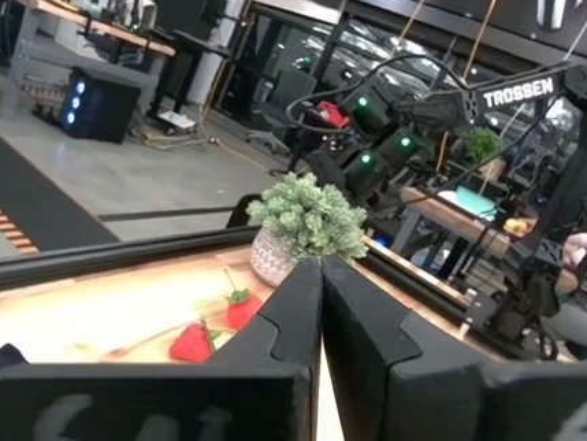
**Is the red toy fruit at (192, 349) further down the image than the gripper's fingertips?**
yes

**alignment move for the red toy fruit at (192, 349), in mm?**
81 left; 186 down

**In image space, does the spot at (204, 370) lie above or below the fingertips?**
below

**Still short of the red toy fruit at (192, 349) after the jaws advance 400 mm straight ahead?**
no

